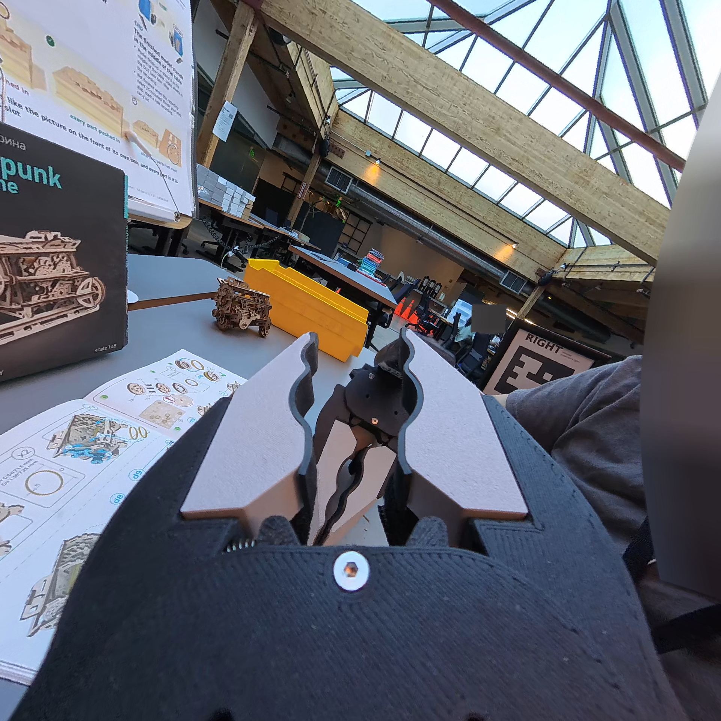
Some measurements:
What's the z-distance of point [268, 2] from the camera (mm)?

3540 millimeters

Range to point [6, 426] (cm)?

20.5 centimeters

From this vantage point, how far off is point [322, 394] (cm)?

48.8 centimeters

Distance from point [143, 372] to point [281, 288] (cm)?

35.3 centimeters

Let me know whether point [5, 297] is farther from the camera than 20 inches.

No

